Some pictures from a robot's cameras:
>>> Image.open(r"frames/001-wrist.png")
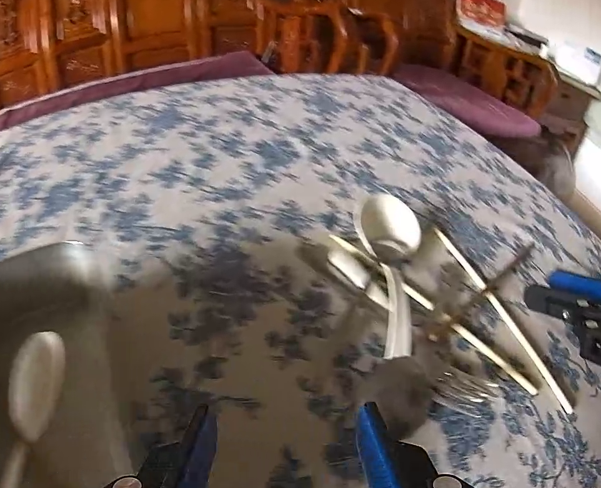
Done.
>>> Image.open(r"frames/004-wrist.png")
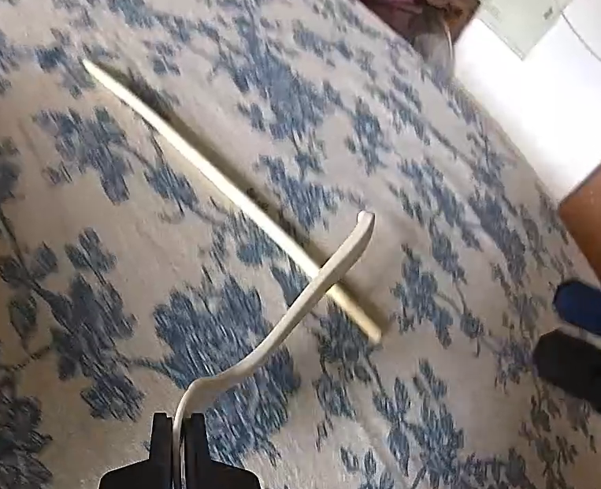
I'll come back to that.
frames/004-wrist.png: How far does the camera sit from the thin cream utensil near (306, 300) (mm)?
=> about 188 mm
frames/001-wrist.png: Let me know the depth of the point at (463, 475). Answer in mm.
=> about 172 mm
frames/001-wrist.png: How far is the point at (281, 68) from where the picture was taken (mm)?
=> about 1035 mm
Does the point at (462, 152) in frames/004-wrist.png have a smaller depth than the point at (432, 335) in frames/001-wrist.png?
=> no
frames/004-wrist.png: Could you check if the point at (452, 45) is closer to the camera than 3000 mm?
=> yes
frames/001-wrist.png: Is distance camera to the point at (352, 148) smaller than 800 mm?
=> yes
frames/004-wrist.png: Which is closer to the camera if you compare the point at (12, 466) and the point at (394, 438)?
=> the point at (12, 466)
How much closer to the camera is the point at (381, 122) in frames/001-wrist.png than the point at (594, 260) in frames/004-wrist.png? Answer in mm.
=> 979 mm
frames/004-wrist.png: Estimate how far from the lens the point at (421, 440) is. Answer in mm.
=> about 186 mm
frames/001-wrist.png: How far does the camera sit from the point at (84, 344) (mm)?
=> about 210 mm
